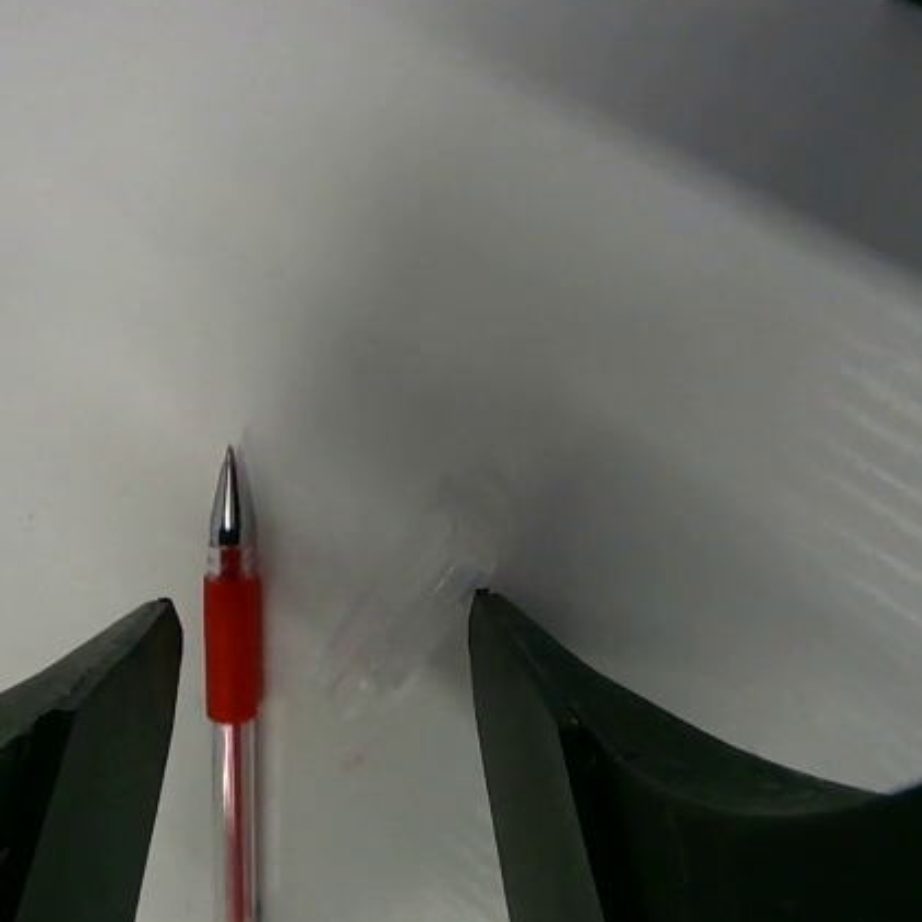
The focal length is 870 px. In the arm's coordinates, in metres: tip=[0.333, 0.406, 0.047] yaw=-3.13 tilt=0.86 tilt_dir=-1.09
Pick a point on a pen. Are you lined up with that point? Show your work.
Pen: pixel (231, 574)
Where the gripper would land if it went straight down: (358, 599)
Offset right in the picture ≈ -0.024 m
Offset up in the picture ≈ 0.003 m
Picture right, in the arm's axes = (cos(yaw), sin(yaw)) = (cos(-3.13), sin(-3.13)) = (-1.000, -0.012)
Picture up, in the arm's axes = (-sin(yaw), cos(yaw)) = (0.012, -1.000)
Move = offset right × picture right + offset up × picture up = -0.024 × (-1.000, -0.012) + 0.003 × (0.012, -1.000) = (0.024, -0.003) m
New position = tip + move = (0.333, 0.406) + (0.024, -0.003) = (0.357, 0.403) m
Length of the move = √(0.024² + (-0.003)²) = 0.024 m
Lined up (within 0.02 m)? 0.024 ≥ 0.02, so no
